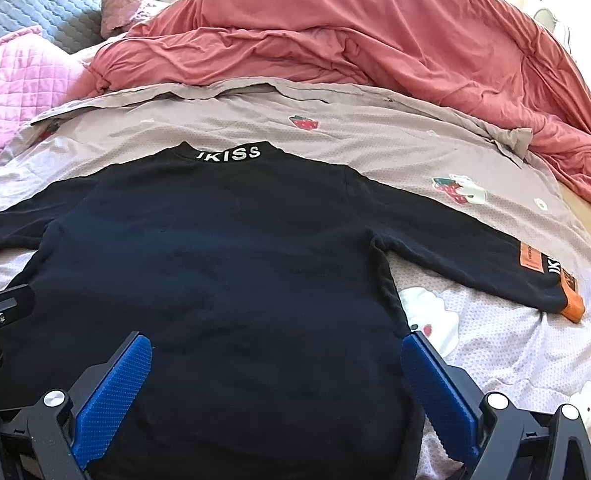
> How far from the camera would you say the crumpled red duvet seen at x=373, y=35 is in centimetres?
~60.9 cm
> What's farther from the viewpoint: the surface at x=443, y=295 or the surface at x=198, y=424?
The surface at x=443, y=295
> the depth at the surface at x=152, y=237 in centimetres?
~31.7 cm
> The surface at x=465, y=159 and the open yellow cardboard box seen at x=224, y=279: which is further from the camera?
Not in view
